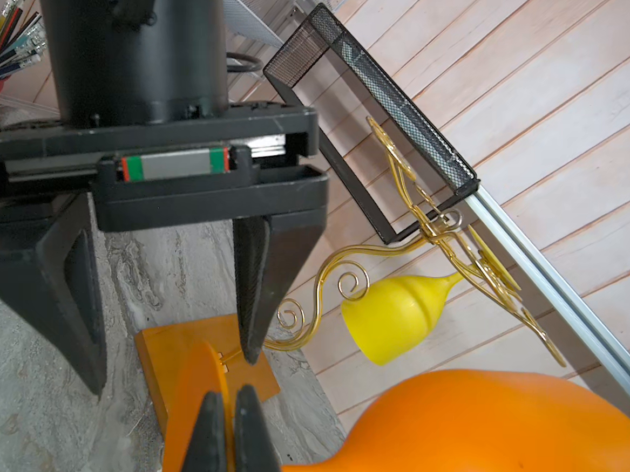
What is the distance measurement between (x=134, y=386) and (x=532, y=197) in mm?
597

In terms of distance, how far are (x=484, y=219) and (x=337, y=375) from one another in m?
0.351

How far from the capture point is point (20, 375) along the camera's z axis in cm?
28.4

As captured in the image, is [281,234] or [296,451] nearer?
[281,234]

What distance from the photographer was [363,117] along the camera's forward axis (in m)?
0.698

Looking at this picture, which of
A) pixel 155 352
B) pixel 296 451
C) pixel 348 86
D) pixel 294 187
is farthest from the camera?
pixel 348 86

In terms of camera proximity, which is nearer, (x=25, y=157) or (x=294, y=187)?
(x=25, y=157)

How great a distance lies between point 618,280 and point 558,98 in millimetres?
240

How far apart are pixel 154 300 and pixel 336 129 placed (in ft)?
1.485

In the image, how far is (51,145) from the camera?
0.084 m

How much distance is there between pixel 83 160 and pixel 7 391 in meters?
0.304

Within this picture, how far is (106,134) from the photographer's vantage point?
89mm

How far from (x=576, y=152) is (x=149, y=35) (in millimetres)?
649

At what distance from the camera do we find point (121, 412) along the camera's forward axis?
34.9cm

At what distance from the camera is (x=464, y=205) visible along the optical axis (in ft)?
2.086

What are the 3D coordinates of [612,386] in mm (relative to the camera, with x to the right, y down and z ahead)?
(370, 178, 602)

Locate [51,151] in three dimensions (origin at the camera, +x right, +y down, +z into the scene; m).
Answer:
(-0.073, -0.021, 0.085)

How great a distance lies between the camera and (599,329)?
1.869ft

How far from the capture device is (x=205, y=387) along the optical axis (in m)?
0.101

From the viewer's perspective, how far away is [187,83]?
101 millimetres

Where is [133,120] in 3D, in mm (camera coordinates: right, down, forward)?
(-54, -32, 97)

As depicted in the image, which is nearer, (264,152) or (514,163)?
(264,152)

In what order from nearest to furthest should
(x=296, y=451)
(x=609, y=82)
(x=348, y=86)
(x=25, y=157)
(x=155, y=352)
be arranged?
(x=25, y=157) < (x=155, y=352) < (x=296, y=451) < (x=609, y=82) < (x=348, y=86)
